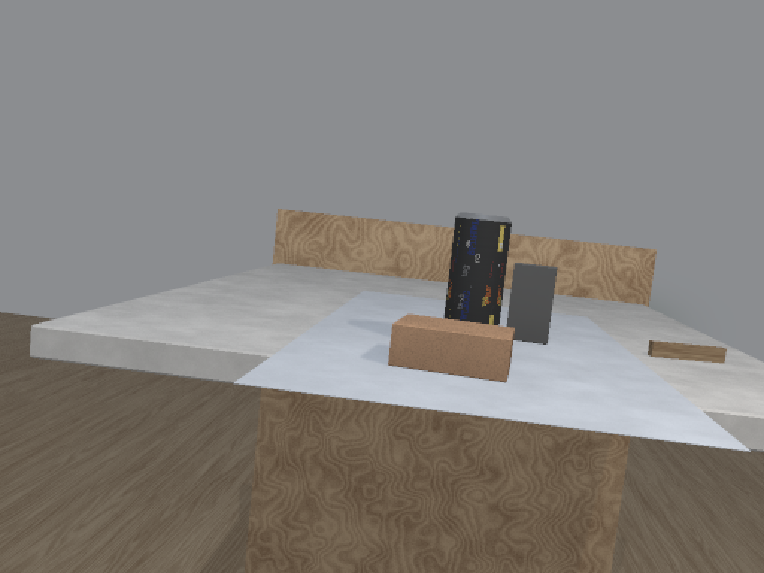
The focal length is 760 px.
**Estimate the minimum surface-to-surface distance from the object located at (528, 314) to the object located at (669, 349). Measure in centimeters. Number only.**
11.1

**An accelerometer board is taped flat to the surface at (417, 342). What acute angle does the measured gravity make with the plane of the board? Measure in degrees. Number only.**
0

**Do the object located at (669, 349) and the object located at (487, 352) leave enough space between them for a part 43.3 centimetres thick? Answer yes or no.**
No.

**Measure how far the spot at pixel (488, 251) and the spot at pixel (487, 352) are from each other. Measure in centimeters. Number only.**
11.5

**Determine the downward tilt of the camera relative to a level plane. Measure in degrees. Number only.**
6

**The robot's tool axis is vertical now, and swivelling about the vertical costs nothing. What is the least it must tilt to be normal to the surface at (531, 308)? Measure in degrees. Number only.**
90

